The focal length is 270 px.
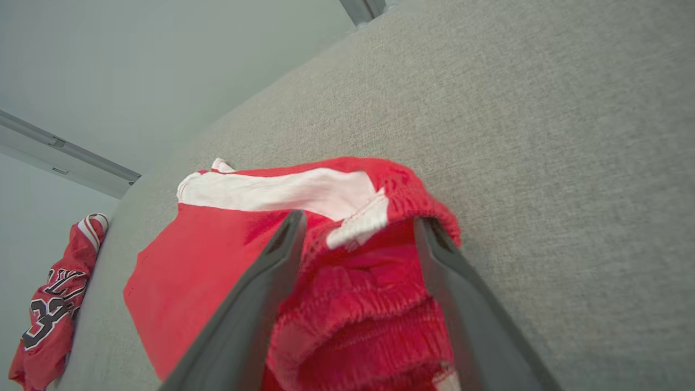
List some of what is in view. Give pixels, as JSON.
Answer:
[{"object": "bunched elastic waistband", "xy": [354, 307]}]

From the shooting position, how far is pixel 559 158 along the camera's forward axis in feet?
0.41

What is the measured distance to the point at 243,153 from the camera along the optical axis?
297 mm

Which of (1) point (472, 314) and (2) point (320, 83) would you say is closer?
(1) point (472, 314)

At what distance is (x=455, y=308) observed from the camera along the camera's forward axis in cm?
6.9

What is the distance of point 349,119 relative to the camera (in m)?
0.22

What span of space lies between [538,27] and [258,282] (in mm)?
209

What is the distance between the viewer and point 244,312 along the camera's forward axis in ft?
0.22

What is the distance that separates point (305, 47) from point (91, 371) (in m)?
0.65

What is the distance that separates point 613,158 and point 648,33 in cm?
7.5

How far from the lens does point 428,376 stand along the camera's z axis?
10.5cm

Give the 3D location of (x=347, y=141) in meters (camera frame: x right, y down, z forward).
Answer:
(0.001, -0.041, 0.208)

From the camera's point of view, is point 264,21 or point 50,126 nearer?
point 264,21

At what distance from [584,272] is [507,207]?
1.52 inches

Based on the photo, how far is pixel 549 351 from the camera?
0.324ft

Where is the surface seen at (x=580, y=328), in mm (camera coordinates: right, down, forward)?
(86, 49, 97)

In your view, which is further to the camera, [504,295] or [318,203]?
[318,203]

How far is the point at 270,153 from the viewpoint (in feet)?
0.87
